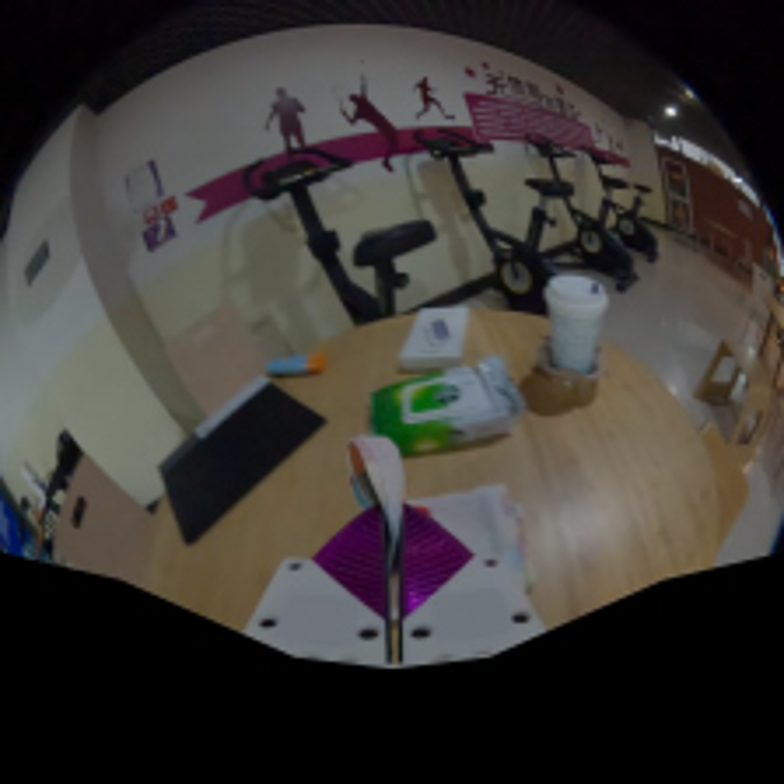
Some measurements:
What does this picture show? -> A round wooden table holds several everyday items in a room with exercise bikes along a decorated wall.
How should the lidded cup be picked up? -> Grip its sides gently and keep it upright.
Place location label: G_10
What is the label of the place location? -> G_10
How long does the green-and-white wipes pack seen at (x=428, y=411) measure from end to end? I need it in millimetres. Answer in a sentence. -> I'd put the green-and-white wipes pack seen at (x=428, y=411) at 204 millimeters.
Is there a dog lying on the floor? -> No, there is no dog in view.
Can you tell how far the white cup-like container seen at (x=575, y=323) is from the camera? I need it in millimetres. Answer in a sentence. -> It's roughly 346 millimeters from the lens.
